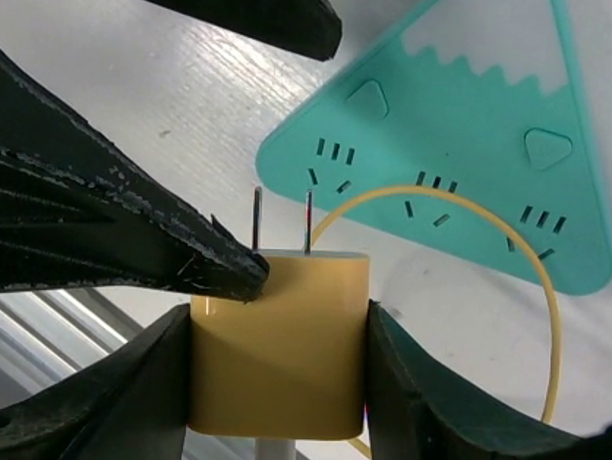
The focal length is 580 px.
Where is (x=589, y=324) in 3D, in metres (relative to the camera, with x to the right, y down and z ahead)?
(0.129, 0.043, 0.261)

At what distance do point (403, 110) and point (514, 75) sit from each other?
4.0 centimetres

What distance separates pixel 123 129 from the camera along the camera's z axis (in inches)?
11.70

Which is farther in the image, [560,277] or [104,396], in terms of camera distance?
[560,277]

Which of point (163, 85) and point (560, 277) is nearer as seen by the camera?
point (560, 277)

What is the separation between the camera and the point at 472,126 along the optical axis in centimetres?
21.0

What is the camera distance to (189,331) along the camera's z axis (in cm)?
13.2

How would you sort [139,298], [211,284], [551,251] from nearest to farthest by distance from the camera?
[211,284], [551,251], [139,298]

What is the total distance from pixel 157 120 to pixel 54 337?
0.164m

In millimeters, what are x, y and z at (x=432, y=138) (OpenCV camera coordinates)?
(47, -34, 216)

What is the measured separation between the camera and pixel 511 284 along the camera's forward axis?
0.265 m

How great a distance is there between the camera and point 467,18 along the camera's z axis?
19.3 cm

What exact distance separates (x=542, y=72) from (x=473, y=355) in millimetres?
145

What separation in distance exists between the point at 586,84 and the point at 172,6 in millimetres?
164

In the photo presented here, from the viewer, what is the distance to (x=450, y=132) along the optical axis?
213 millimetres

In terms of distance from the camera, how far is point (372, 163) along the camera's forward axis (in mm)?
230

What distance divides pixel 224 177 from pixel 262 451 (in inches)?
6.85

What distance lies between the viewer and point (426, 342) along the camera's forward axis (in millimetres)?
287

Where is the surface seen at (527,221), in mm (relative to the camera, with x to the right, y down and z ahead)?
(84, -3, 220)

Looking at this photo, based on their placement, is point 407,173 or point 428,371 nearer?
point 428,371

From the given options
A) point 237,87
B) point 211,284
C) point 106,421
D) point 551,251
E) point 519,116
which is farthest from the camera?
point 237,87

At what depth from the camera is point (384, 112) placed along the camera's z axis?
21.7cm

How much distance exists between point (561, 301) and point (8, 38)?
0.999ft
